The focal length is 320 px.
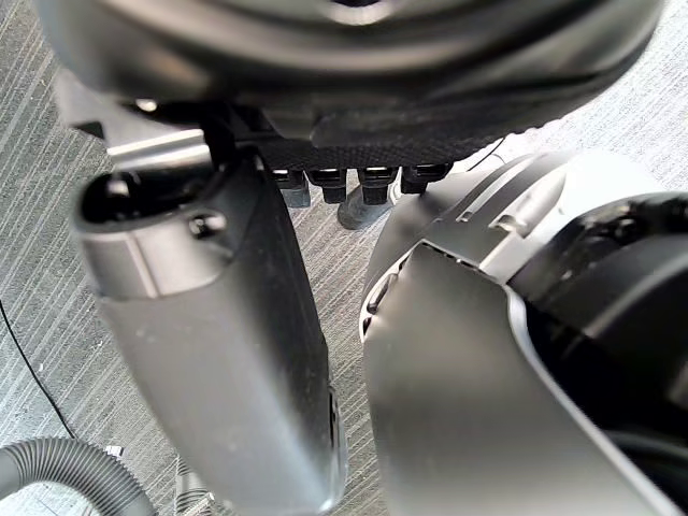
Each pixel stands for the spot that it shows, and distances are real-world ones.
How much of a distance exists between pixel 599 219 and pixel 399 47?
11.2cm

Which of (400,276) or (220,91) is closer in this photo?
(220,91)

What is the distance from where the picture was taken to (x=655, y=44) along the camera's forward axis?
49.5cm

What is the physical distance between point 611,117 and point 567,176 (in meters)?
0.558

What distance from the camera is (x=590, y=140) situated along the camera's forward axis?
538 mm

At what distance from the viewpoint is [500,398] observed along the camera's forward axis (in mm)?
77

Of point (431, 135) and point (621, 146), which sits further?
point (621, 146)

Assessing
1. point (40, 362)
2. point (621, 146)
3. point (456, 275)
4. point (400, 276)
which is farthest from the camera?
point (40, 362)

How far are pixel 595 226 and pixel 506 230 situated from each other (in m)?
0.030

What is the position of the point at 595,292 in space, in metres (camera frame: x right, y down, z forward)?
(0.077, 0.010, 0.103)

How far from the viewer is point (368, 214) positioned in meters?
0.568

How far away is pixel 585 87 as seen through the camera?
4.8cm

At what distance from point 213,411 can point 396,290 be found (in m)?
0.112

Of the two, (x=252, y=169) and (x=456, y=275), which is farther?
(x=456, y=275)

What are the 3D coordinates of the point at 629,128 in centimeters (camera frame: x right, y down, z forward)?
(45.9, -21.9, 52.8)

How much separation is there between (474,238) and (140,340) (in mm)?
135

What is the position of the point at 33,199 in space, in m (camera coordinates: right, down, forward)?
(-0.638, -0.126, 0.649)

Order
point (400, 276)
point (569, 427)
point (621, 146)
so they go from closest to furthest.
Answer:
1. point (569, 427)
2. point (400, 276)
3. point (621, 146)

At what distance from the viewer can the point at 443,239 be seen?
16.2 cm

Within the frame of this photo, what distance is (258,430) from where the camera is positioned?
2.11 inches

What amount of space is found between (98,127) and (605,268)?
135 millimetres

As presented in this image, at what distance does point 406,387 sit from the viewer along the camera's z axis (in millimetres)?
107

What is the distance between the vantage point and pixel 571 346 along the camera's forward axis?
0.322 feet
